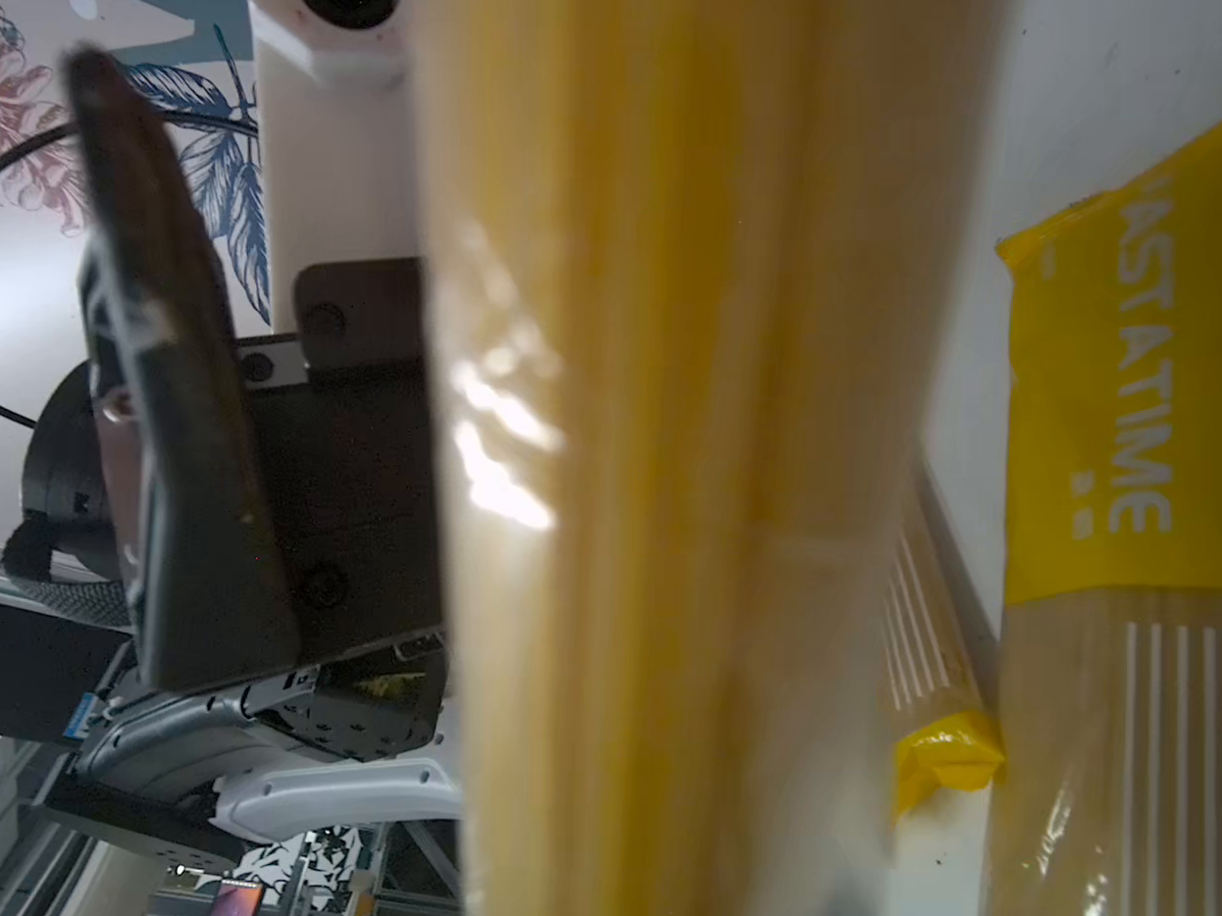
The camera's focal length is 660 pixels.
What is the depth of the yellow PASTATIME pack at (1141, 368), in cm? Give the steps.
True span ≈ 13.8 cm
Edge pixels: (1136, 178), (1148, 586)
Span in pixels = √((1148 - 1136)² + (586 - 178)²) = 408 px
Depth = focal length · true span / span in pixels = 660 · 13.8 / 408 = 22.3 cm
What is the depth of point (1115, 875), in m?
0.180
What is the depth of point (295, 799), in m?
0.350
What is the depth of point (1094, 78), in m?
0.297
